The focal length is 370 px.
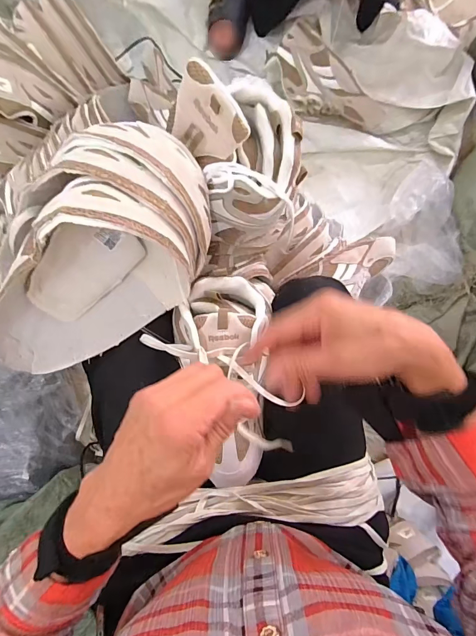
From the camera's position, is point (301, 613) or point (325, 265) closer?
point (301, 613)

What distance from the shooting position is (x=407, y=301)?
32.31 inches

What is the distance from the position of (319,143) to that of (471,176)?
32.5cm

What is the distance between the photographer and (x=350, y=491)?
1.287 feet

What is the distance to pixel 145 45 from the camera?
78.9 cm

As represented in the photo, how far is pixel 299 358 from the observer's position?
26.7 cm

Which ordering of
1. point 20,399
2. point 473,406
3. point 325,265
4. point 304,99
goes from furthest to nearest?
point 304,99 → point 20,399 → point 325,265 → point 473,406

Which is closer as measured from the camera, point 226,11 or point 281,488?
point 281,488

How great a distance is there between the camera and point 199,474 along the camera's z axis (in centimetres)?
21.4

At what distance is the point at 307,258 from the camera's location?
0.614 metres

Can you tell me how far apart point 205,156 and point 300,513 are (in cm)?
40.7

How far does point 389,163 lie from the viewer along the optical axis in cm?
91.4

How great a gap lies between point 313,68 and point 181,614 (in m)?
0.930

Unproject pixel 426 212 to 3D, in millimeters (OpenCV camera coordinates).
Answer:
(420, -226, 859)

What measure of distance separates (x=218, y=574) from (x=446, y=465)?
195 millimetres

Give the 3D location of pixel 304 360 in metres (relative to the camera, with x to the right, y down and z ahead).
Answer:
(0.048, 0.033, 0.264)

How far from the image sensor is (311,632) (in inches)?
7.43

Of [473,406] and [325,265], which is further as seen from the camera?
[325,265]

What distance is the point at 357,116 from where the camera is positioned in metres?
0.873

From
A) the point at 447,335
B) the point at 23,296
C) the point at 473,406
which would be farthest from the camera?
the point at 447,335

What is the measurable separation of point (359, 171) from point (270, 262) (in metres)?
0.439

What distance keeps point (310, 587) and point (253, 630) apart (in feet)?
0.149

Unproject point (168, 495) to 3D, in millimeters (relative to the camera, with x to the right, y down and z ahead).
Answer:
(-42, 109, 209)
